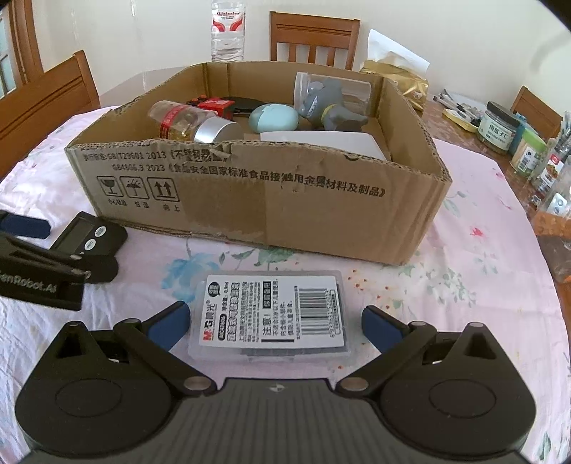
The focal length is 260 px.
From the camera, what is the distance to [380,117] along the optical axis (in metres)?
0.29

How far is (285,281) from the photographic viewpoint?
0.503 feet

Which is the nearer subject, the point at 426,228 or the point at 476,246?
the point at 426,228

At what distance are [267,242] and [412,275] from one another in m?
0.10

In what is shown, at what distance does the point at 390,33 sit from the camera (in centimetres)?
80.6

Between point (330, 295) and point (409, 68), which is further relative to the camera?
point (409, 68)

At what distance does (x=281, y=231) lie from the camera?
15.9 centimetres

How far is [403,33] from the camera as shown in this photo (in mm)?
788

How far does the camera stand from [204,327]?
13.6 cm

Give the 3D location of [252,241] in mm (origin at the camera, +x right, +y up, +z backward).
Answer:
(-15, 3, -173)

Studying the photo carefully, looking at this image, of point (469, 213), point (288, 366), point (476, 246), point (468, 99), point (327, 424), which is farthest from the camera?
point (468, 99)

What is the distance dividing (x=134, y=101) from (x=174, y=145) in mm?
135

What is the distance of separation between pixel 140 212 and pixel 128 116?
103 mm

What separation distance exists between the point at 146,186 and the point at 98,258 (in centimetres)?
5.7

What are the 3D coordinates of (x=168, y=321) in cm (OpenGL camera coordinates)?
(-4.8, -3.4, -10.8)

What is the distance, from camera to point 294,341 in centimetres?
13.2

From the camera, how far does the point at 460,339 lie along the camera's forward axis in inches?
2.66

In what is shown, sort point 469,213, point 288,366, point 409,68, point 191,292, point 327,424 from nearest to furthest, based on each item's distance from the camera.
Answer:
point 327,424, point 288,366, point 191,292, point 469,213, point 409,68

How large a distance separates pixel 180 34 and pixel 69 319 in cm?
138.7

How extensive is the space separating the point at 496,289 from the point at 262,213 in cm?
19.3

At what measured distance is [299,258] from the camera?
0.17 meters

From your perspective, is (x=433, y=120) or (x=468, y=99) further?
(x=468, y=99)

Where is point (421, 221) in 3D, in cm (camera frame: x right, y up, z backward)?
(8.0, 1.3, -13.0)
